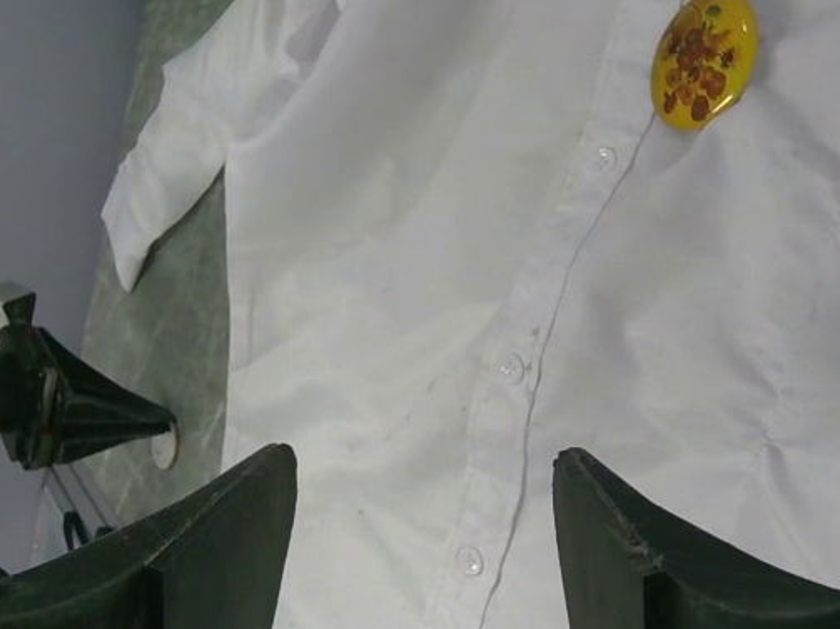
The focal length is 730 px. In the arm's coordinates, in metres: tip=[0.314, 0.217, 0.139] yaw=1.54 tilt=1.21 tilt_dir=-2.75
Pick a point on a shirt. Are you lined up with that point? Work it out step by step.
Shirt: pixel (800, 302)
Spot straight below the gripper: (718, 469)
Gap right in the image ≈ 0.028 m
Gap up in the image ≈ 0.050 m
Image right, in the arm's axes = (cos(yaw), sin(yaw)) = (cos(1.54), sin(1.54)) = (0.031, 1.000)
Image up, in the arm's axes = (-sin(yaw), cos(yaw)) = (-1.000, 0.031)
Move = gap right * image right + gap up * image up = 0.028 * (0.031, 1.000) + 0.050 * (-1.000, 0.031) = (-0.049, 0.030) m
Target = tip + move = (0.314, 0.217) + (-0.049, 0.030) = (0.265, 0.247) m
Length of the move = sqrt((-0.049)^2 + 0.030^2) = 0.057 m
Lined up (within 0.02 m)? 0.057 >= 0.02, so no
